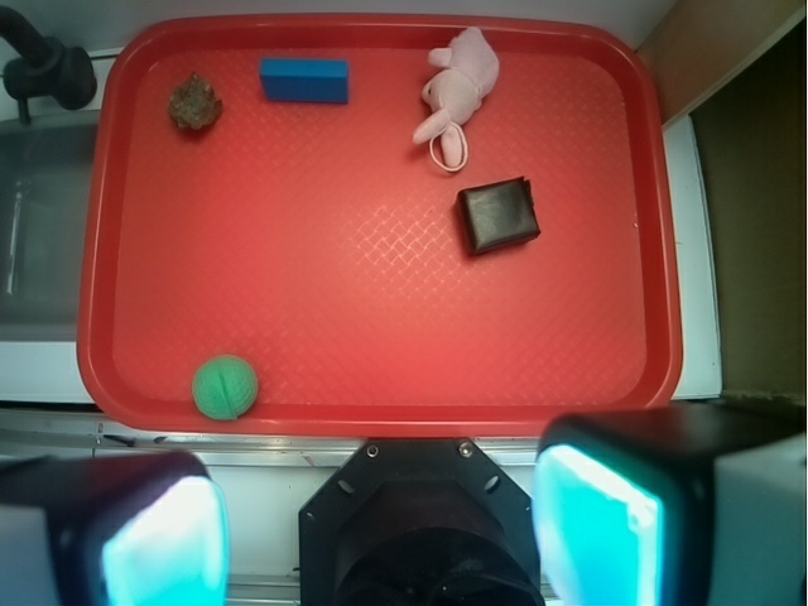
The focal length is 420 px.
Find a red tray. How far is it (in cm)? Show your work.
Location: (378, 328)
Edges: (87, 226), (672, 226)
Size in pixels = 672 - 87 = 585 px
Actual size ≈ 44.4 cm
Depth = focal length · actual size / size in pixels = 420 · 44.4 / 585 = 31.9 cm
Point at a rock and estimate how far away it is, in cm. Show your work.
Location: (196, 102)
Edges: (172, 120), (215, 91)
Size in pixels = √((215 - 172)² + (120 - 91)²) = 52 px
Actual size ≈ 4.0 cm
Depth = focal length · actual size / size in pixels = 420 · 4.0 / 52 = 32.3 cm
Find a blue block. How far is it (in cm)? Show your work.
Location: (304, 80)
Edges: (261, 79), (347, 82)
Size in pixels = √((347 - 261)² + (82 - 79)²) = 86 px
Actual size ≈ 6.5 cm
Depth = focal length · actual size / size in pixels = 420 · 6.5 / 86 = 31.7 cm
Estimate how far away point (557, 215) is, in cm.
32.4
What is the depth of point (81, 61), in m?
0.314
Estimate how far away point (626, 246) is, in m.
0.323
